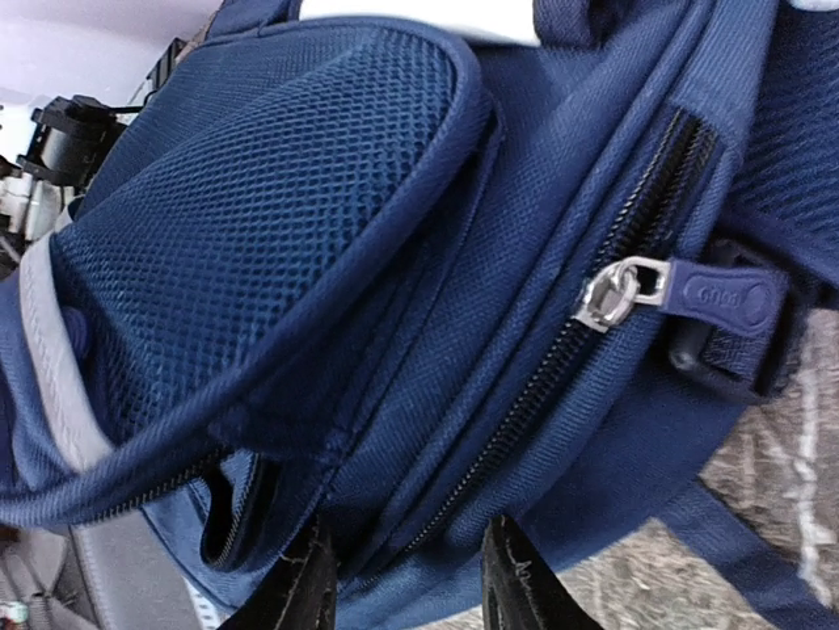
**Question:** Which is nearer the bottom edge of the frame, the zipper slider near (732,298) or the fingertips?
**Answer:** the fingertips

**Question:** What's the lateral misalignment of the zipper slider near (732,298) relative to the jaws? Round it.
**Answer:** right 0.06 metres

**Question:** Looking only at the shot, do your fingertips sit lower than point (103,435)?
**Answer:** yes

